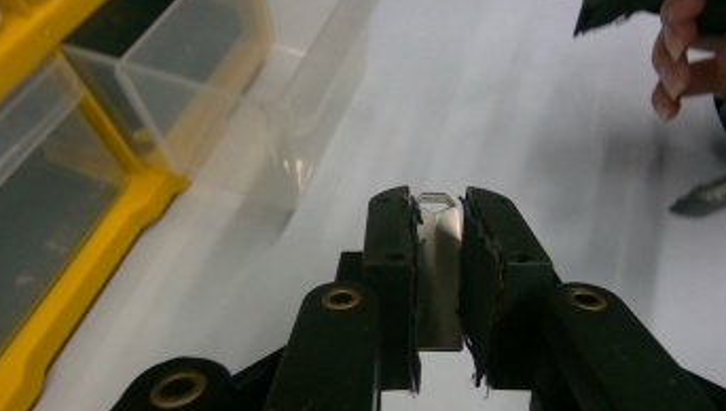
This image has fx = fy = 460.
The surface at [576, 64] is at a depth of 330 mm.
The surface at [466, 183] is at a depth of 276 mm.
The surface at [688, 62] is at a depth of 224 mm.
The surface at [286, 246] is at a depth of 255 mm.
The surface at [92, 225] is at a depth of 231 mm.
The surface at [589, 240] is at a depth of 254 mm.
